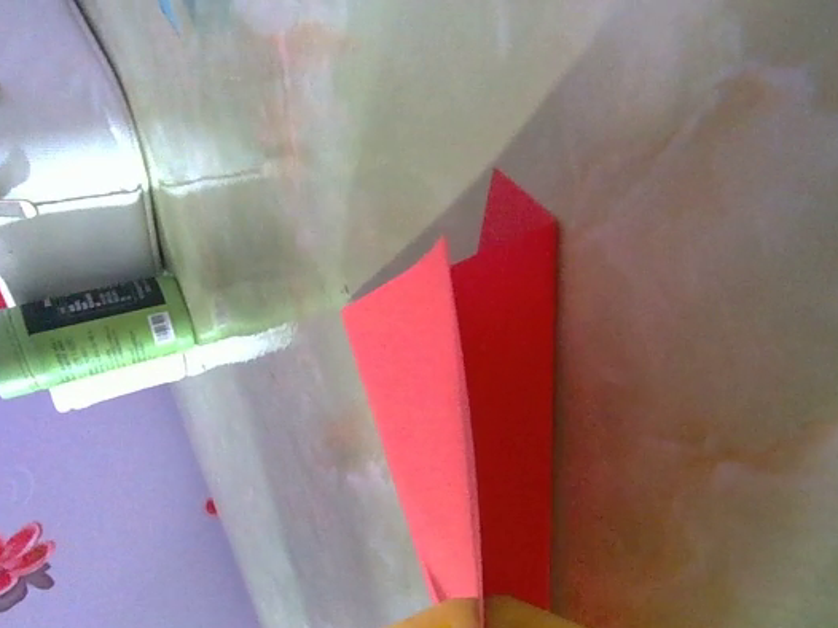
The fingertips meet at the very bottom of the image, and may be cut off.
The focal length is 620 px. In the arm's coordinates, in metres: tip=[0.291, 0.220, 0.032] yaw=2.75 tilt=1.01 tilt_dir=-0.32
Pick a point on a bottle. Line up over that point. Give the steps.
Bottle: pixel (43, 343)
Where the gripper would land: (559, 583)
Error right in the picture ≈ -0.337 m
Error up in the picture ≈ -0.060 m, after correcting for the viewing angle (in raw pixels, the point is above the landing spot)
Picture right, in the arm's axes = (cos(yaw), sin(yaw)) = (cos(2.75), sin(2.75)) = (-0.924, 0.382)
Picture up, in the arm's axes = (-sin(yaw), cos(yaw)) = (-0.382, -0.924)
Move = error right * picture right + error up * picture up = -0.337 * (-0.924, 0.382) + (-0.060) * (-0.382, -0.924) = (0.334, -0.073) m
New position = tip + move = (0.291, 0.220) + (0.334, -0.073) = (0.625, 0.147) m
Length of the move = sqrt(0.334^2 + (-0.073)^2) = 0.342 m
Lined up to begin with (within 0.02 m)? 0.342 >= 0.02, so no
